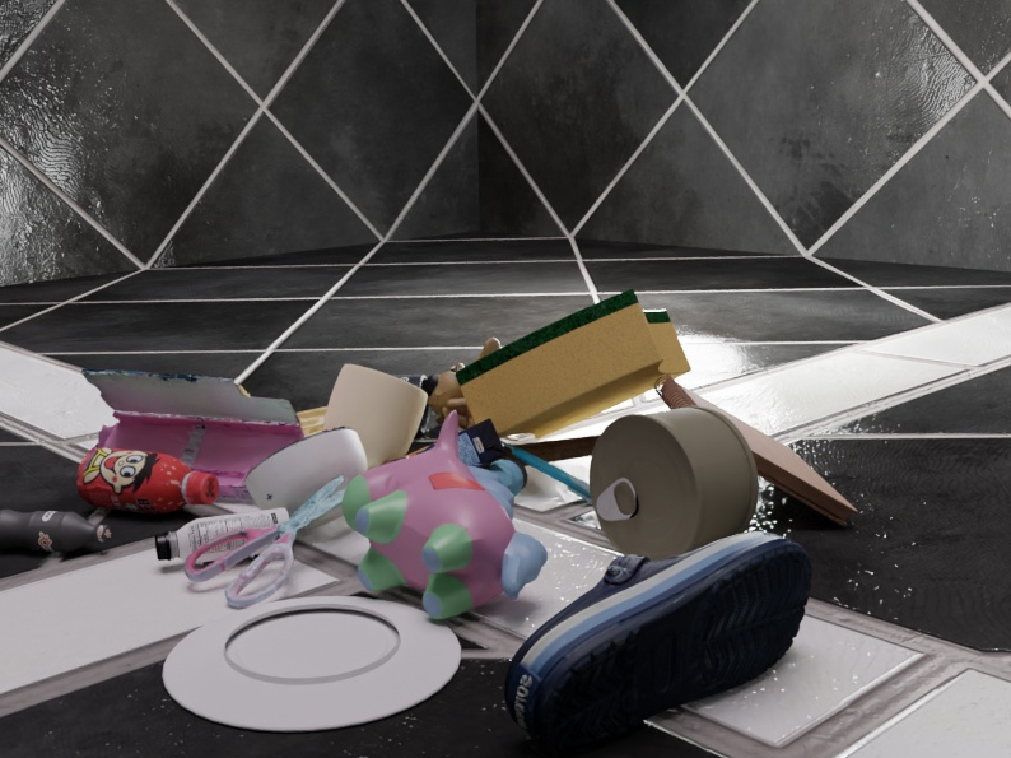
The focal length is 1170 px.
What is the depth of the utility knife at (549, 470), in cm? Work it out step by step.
Opposite edges: (507, 446), (591, 495)
Real span parallel to the image plane ≈ 9.4 cm
Span in pixels = sqrt((591 - 507)^2 + (495 - 446)^2) = 97 px
Distance = focal length * real span / span in pixels = 1170 * 9.4 / 97 = 113.4 cm
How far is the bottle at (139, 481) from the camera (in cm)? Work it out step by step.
Opposite edges: (77, 474), (219, 491)
Real span parallel to the image plane ≈ 14.0 cm
Span in pixels = sqrt((219 - 77)^2 + (491 - 474)^2) = 143 px
Distance = focal length * real span / span in pixels = 1170 * 14.0 / 143 = 114.5 cm
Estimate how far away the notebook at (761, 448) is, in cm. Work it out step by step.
Opposite edges: (659, 380), (851, 515)
Real span parallel to the image plane ≈ 22.7 cm
Span in pixels = sqrt((851 - 659)^2 + (515 - 380)^2) = 235 px
Distance = focal length * real span / span in pixels = 1170 * 22.7 / 235 = 113.0 cm
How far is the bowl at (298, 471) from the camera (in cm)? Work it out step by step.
Opposite edges: (251, 499), (361, 438)
Real span parallel to the image plane ≈ 11.5 cm
Span in pixels = sqrt((361 - 251)^2 + (499 - 438)^2) = 126 px
Distance = focal length * real span / span in pixels = 1170 * 11.5 / 126 = 106.8 cm
